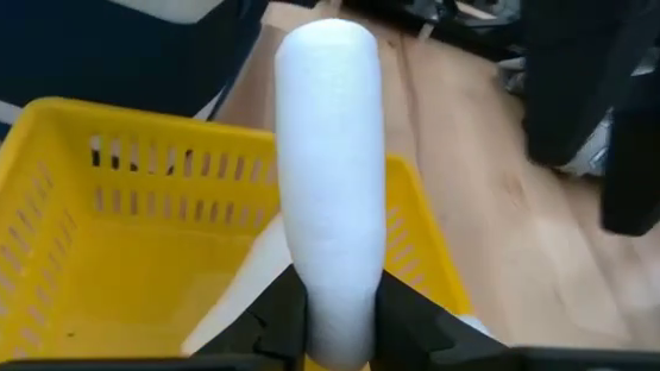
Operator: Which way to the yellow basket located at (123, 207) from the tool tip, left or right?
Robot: left
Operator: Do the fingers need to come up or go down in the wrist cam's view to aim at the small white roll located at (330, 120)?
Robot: up
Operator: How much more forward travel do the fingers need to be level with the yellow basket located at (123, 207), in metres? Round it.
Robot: 0.06 m
